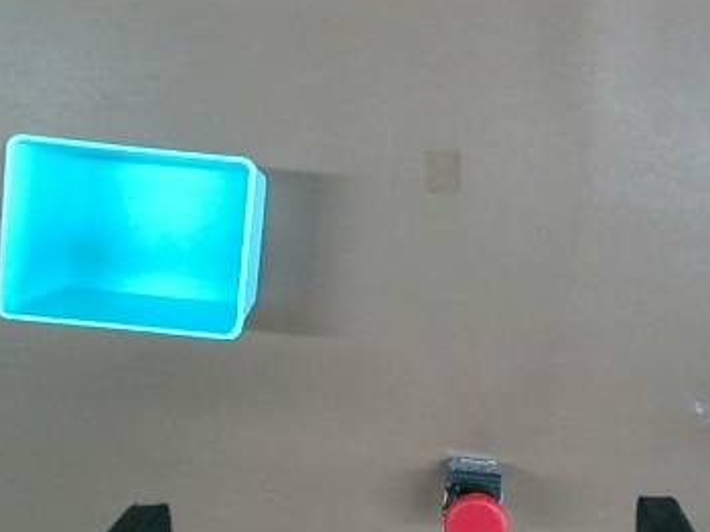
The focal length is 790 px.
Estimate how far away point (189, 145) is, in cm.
52.6
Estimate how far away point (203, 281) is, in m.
0.531
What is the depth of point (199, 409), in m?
0.536
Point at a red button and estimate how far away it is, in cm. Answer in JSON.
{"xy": [477, 526], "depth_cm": 47.9}
